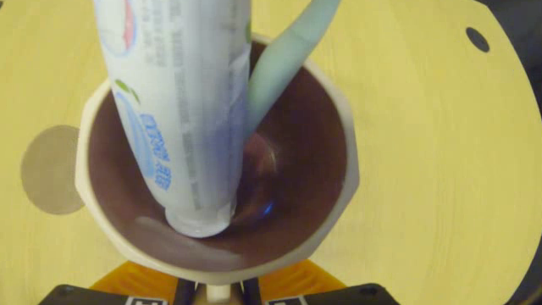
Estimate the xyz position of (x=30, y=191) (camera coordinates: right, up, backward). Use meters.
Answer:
(-0.202, -0.050, -0.164)

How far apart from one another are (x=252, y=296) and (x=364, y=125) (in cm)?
17.8

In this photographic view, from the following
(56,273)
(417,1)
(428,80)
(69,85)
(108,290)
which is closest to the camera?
(108,290)

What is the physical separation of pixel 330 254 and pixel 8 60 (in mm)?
395

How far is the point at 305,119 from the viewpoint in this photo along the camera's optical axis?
4.05 inches

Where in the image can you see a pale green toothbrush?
[317,11]

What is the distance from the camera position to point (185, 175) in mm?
70

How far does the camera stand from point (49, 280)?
5.90 inches

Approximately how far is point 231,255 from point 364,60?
226 millimetres

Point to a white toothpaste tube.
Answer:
(173,11)

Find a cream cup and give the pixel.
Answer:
[217,259]

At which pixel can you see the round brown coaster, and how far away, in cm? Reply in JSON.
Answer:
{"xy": [52, 170], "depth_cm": 17.2}

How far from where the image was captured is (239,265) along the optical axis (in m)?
0.078

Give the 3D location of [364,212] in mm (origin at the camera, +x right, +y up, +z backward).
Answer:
(76, -55, -204)

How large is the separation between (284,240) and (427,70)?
0.853 feet

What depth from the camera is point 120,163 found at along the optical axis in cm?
8.3

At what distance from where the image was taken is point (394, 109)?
0.227 m

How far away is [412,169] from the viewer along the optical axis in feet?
0.710

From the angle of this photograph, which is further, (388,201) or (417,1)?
(417,1)

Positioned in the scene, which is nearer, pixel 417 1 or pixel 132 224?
pixel 132 224

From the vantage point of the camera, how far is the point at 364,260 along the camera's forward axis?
195 mm
